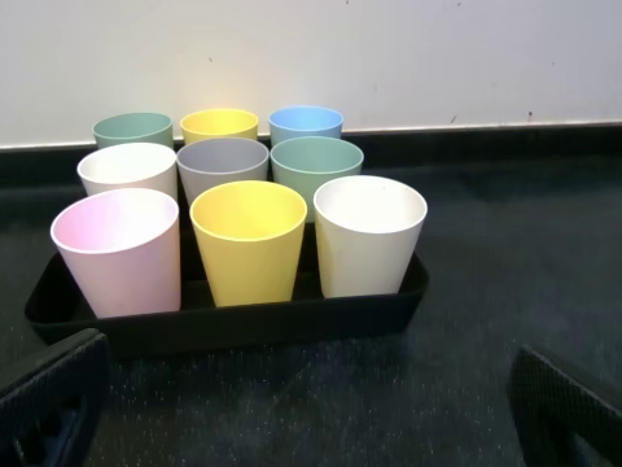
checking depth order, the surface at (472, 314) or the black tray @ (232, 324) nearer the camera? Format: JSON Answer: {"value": "black tray @ (232, 324)"}
